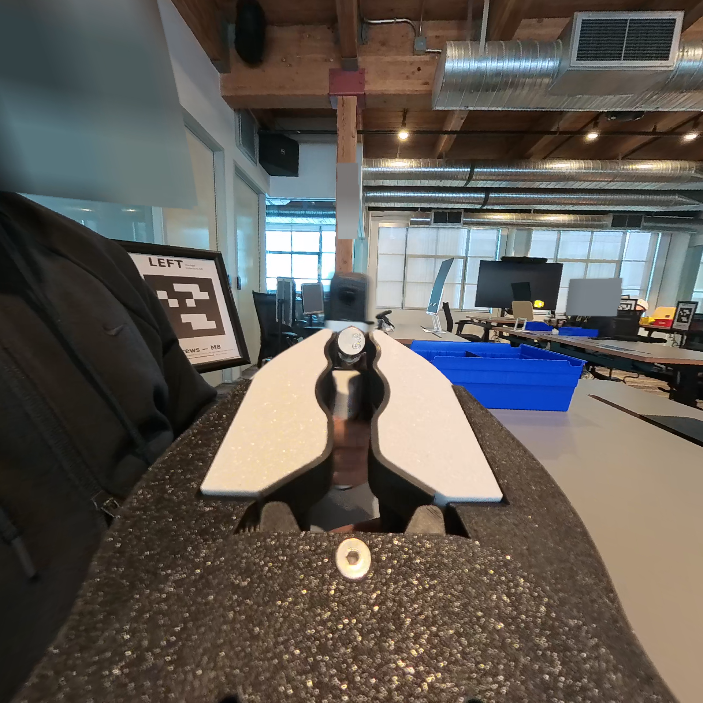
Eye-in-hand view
Of point column 292, row 339 and point column 598, row 443, which one is farther from the camera? -> Point column 292, row 339.
When you look at this picture and think about how far things are from the camera, which would you say is nearer, the framed black-and-white marker sign at column 186, row 304 or the blue plastic bin at column 502, row 376? -> The blue plastic bin.
Depth reading at point column 157, row 454, in cm? -> 25.1 cm.
is the camera less than 700 cm away from point column 583, row 185 -> Yes.
From this vantage point, how far off is point column 360, row 511, in cm? -> 28.3 cm.
